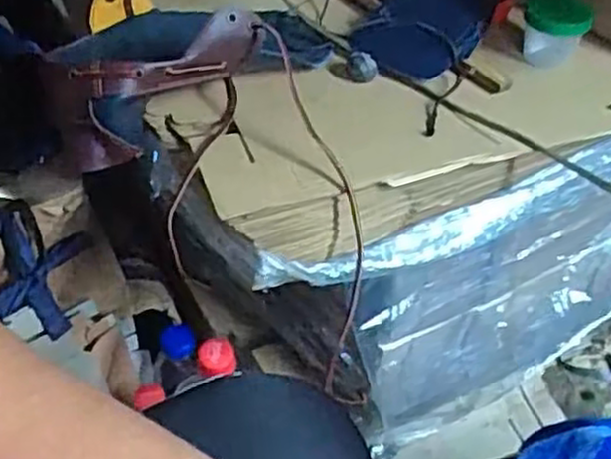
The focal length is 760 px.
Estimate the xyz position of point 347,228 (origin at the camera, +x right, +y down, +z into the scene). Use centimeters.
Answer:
(2.8, -0.1, 52.8)

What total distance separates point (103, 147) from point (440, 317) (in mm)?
299

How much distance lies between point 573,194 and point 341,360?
22.8 centimetres

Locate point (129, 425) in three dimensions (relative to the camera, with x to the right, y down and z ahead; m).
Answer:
(-0.058, 0.064, 0.250)

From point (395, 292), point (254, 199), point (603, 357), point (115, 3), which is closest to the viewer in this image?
point (254, 199)

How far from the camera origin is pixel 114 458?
237 mm

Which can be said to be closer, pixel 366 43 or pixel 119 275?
pixel 366 43

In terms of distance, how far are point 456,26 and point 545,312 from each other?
0.252 metres

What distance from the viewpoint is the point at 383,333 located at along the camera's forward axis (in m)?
0.572

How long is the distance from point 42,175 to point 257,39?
0.817ft

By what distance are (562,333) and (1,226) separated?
1.626 feet

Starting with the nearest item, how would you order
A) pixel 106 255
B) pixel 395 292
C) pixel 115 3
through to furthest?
pixel 395 292
pixel 115 3
pixel 106 255

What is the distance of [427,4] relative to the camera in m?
0.632

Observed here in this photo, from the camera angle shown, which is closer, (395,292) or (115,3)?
(395,292)

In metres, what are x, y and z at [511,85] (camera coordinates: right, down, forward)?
(0.158, -0.111, 0.595)

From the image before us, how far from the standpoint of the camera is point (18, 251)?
61.3 cm

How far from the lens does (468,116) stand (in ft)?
1.882

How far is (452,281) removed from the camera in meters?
0.597

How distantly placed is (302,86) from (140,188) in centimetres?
22.4

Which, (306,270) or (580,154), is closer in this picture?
(306,270)

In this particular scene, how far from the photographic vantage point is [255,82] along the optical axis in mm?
587

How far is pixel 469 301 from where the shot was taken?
63.3 cm

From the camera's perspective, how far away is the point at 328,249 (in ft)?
1.726
